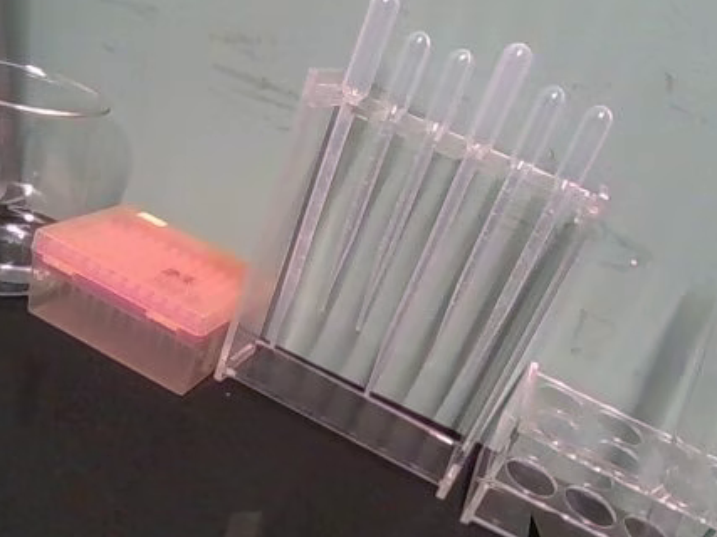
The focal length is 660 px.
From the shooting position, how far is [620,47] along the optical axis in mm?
344

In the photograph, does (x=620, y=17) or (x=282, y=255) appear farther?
(x=282, y=255)

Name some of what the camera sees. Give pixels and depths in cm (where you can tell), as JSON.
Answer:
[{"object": "test tube rack", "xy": [420, 272], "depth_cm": 40.6}, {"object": "smaller rack", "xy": [638, 492]}]

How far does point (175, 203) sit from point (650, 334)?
312 millimetres

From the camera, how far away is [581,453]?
379mm

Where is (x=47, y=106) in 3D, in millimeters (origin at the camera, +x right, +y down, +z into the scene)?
(-195, -101, 424)

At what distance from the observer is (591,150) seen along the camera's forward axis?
0.36 metres

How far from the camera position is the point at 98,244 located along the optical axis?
387 millimetres

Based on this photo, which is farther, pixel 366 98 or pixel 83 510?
pixel 366 98

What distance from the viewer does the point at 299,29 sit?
1.290ft

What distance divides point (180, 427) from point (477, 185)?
0.21 metres

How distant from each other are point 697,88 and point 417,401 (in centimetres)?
24.2

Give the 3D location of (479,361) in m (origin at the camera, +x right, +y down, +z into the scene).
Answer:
(0.076, 0.059, 0.413)

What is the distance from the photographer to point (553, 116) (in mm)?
362

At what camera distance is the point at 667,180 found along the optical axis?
1.164ft

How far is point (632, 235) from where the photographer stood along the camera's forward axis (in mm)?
368

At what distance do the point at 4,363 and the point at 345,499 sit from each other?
0.633 feet
